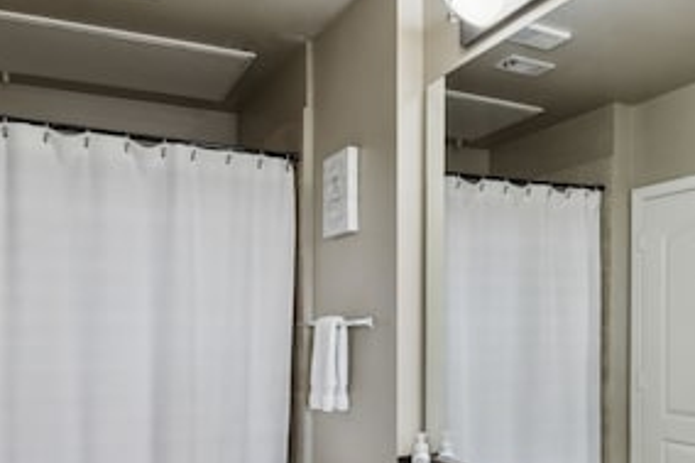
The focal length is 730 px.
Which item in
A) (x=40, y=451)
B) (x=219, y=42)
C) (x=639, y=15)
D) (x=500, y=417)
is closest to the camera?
(x=639, y=15)

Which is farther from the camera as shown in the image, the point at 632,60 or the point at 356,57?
the point at 356,57

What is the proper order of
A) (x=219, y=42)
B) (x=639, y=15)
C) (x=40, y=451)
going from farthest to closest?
(x=219, y=42)
(x=40, y=451)
(x=639, y=15)

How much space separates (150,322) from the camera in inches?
112

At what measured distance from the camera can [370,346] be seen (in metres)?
2.52

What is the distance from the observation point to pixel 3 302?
8.69 feet

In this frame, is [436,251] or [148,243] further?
[148,243]

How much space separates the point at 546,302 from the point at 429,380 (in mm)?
506

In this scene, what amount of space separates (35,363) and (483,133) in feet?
5.75

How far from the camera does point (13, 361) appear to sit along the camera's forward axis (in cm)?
264

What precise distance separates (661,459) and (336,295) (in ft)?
5.04

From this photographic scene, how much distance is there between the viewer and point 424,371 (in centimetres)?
232

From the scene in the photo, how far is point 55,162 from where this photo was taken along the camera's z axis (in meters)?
2.81

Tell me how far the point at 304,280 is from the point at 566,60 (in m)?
1.57

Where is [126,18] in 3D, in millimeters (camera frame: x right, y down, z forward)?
(-826, -784, 3004)

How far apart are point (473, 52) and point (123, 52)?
168cm

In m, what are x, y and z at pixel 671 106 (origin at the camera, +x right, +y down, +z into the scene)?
(0.68, -0.26, 1.54)

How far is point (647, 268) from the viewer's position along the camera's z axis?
1.58 meters

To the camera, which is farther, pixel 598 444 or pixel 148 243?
pixel 148 243

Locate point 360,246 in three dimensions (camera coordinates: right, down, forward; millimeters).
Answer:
(56, 62, 2643)

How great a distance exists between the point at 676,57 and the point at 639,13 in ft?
0.57

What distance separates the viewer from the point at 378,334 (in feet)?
8.09

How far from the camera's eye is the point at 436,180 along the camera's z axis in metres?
2.35
